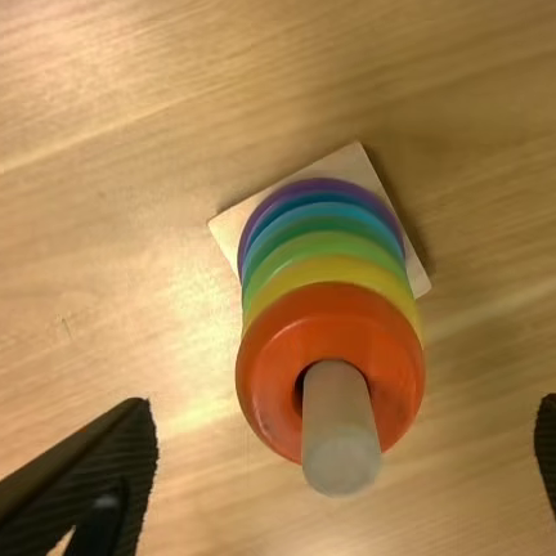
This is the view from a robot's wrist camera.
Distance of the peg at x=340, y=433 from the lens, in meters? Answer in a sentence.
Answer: The z-distance from the camera to the peg at x=340, y=433 is 0.089 meters.
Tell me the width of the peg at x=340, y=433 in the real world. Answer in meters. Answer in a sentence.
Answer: A grasp on the peg at x=340, y=433 requires a jaw opening of about 0.014 meters.
